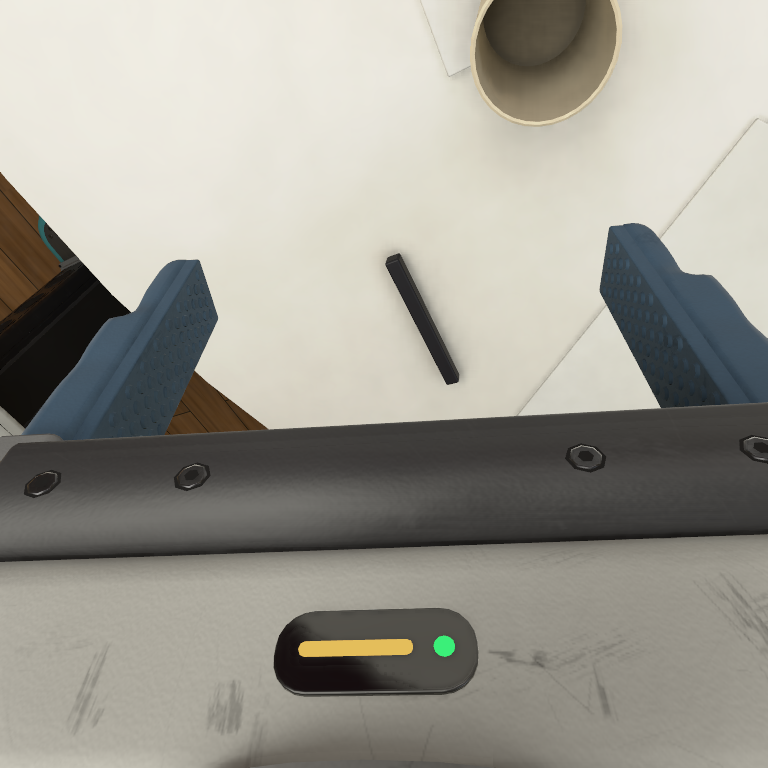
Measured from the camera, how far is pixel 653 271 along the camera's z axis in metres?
0.129

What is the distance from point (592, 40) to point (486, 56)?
6.2cm

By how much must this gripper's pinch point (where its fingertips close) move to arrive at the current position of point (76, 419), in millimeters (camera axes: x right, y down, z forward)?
(-62, 37, -54)

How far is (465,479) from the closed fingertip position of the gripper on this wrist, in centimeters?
10.0

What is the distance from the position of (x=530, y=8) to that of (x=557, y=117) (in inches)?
5.55

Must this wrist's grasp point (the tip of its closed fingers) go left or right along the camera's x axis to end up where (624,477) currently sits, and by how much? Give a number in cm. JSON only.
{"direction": "right", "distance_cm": 2.4}

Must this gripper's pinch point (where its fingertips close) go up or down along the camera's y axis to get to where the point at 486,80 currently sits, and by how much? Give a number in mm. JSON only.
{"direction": "up", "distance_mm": 139}

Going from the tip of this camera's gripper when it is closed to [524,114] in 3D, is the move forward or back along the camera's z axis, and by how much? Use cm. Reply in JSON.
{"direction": "forward", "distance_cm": 15.1}

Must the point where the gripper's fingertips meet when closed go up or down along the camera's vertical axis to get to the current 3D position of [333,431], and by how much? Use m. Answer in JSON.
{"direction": "down", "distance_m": 0.037}

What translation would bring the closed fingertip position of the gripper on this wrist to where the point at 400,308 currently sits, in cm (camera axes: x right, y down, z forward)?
(1.1, -4.3, 39.7)

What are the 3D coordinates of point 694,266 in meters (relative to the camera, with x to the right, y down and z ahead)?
(0.261, -0.099, 0.481)

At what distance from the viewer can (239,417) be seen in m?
1.784

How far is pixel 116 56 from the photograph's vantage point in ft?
1.482

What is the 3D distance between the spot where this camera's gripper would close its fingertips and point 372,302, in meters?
0.401

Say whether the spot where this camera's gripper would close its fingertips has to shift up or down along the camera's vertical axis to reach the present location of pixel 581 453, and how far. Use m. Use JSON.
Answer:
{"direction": "down", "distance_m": 0.039}

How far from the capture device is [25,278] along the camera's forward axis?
156.7 cm

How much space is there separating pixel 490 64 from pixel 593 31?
0.061 meters

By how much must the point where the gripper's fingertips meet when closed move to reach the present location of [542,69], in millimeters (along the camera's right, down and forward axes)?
(103, -184, 229)

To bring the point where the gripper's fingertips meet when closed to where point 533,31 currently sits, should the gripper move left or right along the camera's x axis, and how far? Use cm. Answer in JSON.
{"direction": "right", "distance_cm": 9.8}

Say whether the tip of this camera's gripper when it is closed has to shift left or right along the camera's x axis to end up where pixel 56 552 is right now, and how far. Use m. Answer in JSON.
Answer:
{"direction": "left", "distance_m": 0.044}
